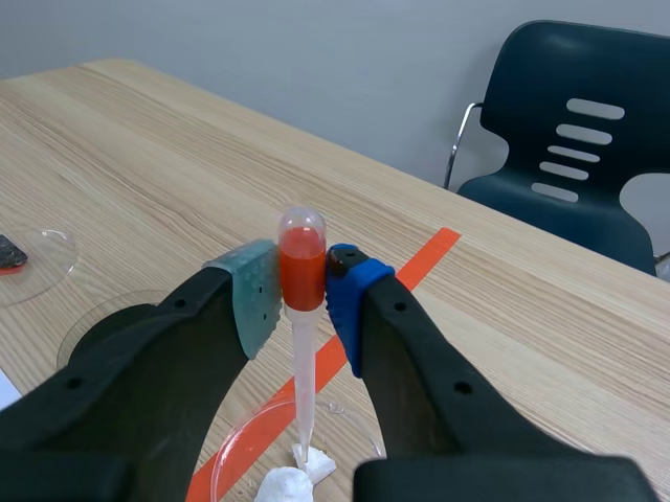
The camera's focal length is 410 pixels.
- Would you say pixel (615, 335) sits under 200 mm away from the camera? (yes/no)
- No.
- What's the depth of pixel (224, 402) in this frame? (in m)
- 0.249 m.
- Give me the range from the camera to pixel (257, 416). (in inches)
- 9.6 in.
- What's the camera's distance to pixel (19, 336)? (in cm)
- 27.4 cm.
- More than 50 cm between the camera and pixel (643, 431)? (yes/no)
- No.
